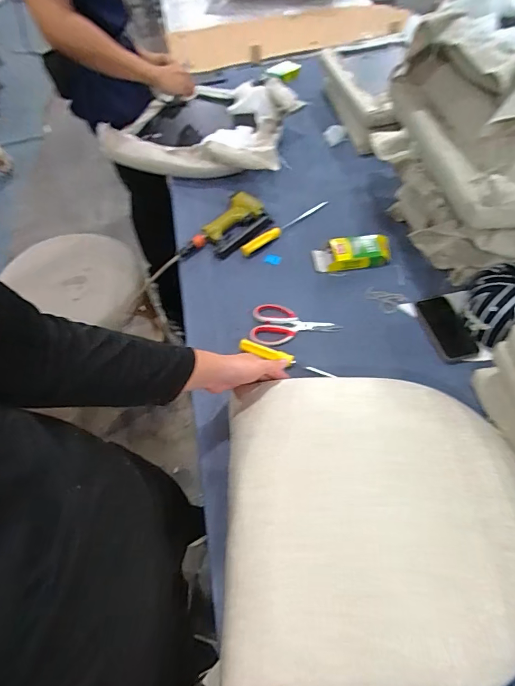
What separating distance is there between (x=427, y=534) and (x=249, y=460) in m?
0.27

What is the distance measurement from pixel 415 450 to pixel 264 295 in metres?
0.50

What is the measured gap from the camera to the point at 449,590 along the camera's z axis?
482 mm

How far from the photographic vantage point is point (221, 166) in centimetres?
113.0

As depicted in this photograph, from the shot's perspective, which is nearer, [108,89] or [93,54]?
[93,54]

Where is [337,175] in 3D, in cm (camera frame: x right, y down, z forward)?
(23.7, -48.7, 115.3)

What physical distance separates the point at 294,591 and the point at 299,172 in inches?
42.73

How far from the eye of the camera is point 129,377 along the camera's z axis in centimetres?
49.4

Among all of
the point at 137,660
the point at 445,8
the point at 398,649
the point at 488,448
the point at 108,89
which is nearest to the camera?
the point at 137,660

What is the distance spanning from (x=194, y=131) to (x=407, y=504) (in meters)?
1.25

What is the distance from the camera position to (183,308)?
36.96 inches

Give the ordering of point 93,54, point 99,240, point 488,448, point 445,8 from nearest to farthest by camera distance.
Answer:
point 488,448 → point 445,8 → point 93,54 → point 99,240

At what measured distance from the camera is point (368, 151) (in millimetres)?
1143

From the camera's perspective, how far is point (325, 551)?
1.724ft

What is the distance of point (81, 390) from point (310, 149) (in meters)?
1.07

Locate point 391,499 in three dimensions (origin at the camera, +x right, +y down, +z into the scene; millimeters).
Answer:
(194, 227, 554)

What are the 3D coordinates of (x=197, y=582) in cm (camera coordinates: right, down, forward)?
(-18.6, 76.0, 123.5)

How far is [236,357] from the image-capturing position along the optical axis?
65.0 centimetres

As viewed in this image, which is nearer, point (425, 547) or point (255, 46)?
point (425, 547)

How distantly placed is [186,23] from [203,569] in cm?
274.9

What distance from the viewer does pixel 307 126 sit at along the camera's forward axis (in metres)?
1.23

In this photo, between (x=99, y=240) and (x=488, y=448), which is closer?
(x=488, y=448)

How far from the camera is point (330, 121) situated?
128.2 cm
